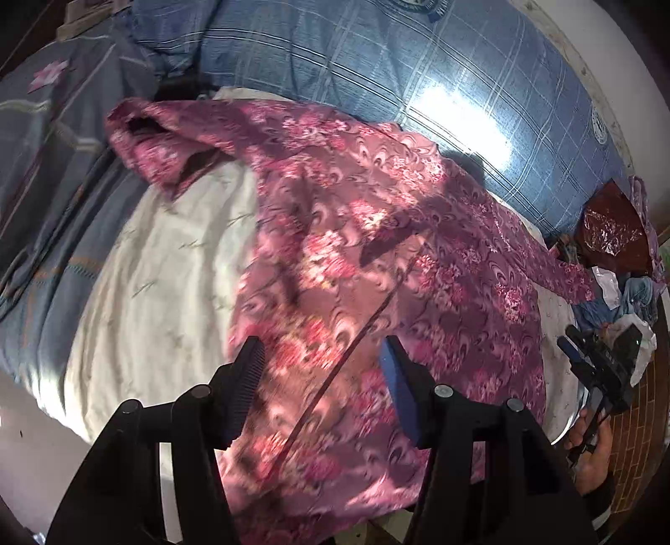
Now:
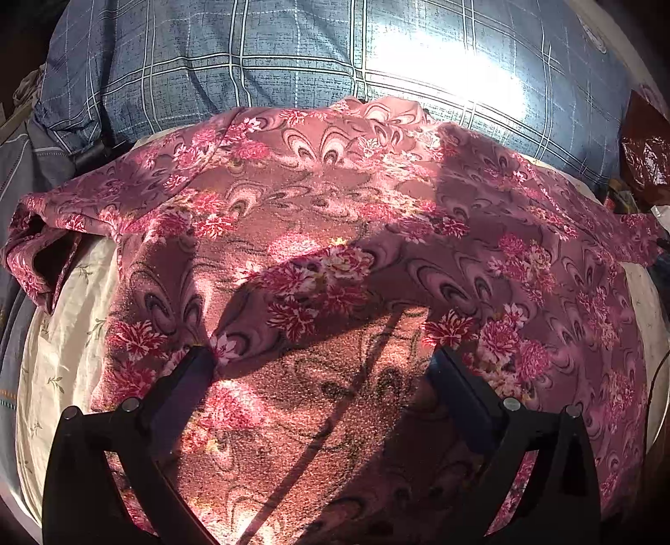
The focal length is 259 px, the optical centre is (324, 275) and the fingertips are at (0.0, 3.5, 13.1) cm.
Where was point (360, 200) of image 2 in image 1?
[391, 193]
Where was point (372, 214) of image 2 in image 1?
[397, 202]
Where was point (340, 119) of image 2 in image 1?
[389, 141]
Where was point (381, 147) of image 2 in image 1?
[404, 165]
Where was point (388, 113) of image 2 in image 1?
[414, 143]
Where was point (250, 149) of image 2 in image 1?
[337, 141]
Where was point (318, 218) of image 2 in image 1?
[373, 197]
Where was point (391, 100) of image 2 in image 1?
[419, 136]
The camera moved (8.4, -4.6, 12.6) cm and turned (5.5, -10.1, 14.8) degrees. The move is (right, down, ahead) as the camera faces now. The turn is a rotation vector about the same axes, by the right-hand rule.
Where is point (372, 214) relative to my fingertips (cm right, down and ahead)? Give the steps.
In image 1: (397, 202)
Lens distortion: too large to triangulate
Depth by eye ≈ 14.8 cm
Right of the camera = (x - centre x) * depth / focal length = (372 - 324) * 14.8 / 259 = 2.7 cm
Down from the camera = (y - centre y) * depth / focal length = (214 - 275) * 14.8 / 259 = -3.5 cm
Offset = (right, down, depth) - fingertips = (2.7, -3.5, 14.8) - (0.0, 3.5, 13.1) = (2.7, -7.0, 1.7) cm
If I closed now, would that point be between the fingertips? no
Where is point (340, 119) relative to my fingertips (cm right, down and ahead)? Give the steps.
In image 1: (389, 141)
Lens distortion: large, but it has little effect on this depth
Without the rotation = (389, 141) rotated by (-5.5, 10.1, -14.8) degrees = (401, 148)
Parallax in x = 401 - 340 = 61 px
Pixels from centre = 401 - 324 = 77 px
Depth = (focal length * move right - pixels from centre * move ahead) / parallax = (259 * 8.4 - 77 * 12.6) / 61 = (2175.6 - 970.2) / 61 = 1205.4 / 61 = 19.8 cm
Right of the camera ≈ 1.4 cm
Down from the camera ≈ -13.8 cm
Offset = (right, down, depth) - fingertips = (1.4, -13.8, 19.8) - (0.0, 3.5, 13.1) = (1.4, -17.3, 6.7) cm
If I closed now, would that point be between the fingertips? no
